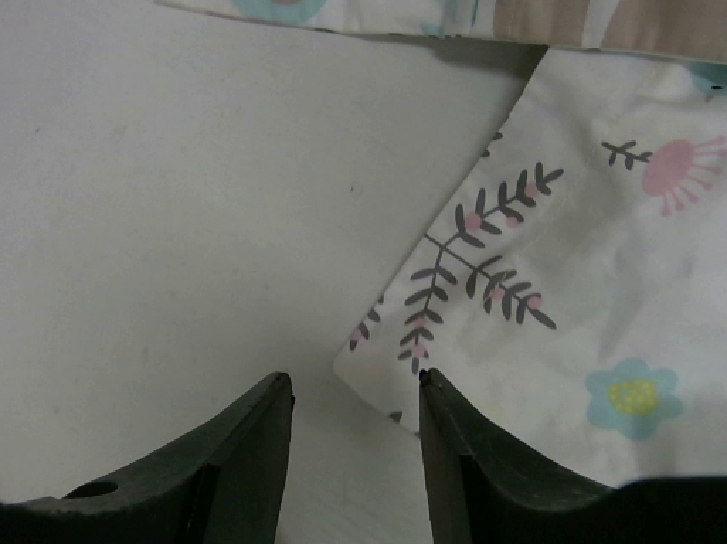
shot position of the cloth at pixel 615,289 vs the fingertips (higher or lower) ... higher
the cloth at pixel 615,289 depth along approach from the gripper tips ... 2.9 cm
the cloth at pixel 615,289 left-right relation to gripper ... right
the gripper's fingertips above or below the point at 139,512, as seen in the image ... above
